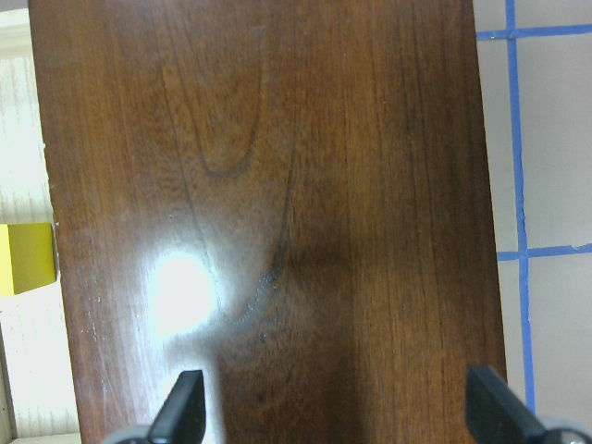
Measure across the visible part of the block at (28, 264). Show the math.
True span ≈ 4.8 cm
Edge pixels: (28, 224), (28, 289)
Span in the image = 289 − 224 = 65 px
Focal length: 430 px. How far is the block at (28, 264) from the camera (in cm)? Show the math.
Distance from the camera = focal length × true span ÷ span in the image = 430 × 4.8 ÷ 65 = 31.8 cm
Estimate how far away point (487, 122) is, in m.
0.47
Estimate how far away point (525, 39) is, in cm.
46.5
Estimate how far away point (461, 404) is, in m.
0.27
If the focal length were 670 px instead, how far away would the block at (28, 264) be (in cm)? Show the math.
Distance from the camera = focal length × true span ÷ span in the image = 670 × 4.8 ÷ 65 = 49.5 cm
